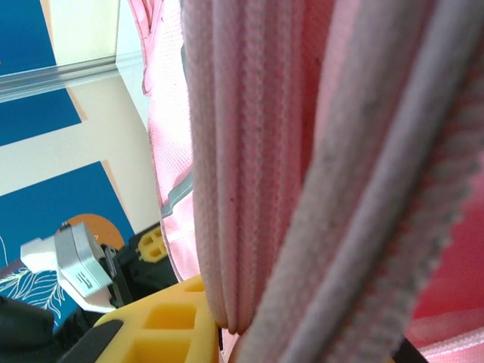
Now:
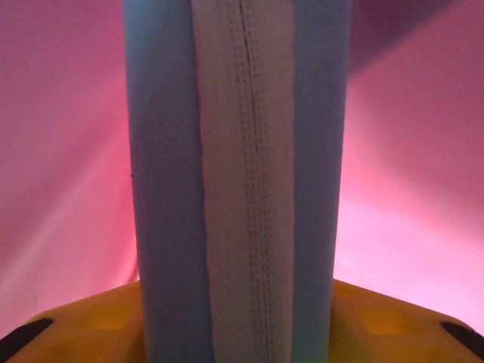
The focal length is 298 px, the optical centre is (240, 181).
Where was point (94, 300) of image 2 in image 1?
on the gripper
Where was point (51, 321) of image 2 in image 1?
on the gripper
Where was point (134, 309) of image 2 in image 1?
on the gripper
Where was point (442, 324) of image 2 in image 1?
on the gripper
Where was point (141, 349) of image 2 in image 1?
on the gripper
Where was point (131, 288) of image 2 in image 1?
on the gripper
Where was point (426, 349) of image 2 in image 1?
on the gripper
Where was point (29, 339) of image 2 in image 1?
on the gripper
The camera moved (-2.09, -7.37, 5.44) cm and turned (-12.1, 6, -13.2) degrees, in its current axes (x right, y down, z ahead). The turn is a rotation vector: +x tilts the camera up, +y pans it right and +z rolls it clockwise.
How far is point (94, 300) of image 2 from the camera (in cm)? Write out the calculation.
Same point in image 1: it moves with the camera, so can't triangulate
Depth ≈ 7.2 cm
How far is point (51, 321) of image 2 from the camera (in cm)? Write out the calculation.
Same point in image 1: it moves with the camera, so can't triangulate
Depth ≈ 6.3 cm
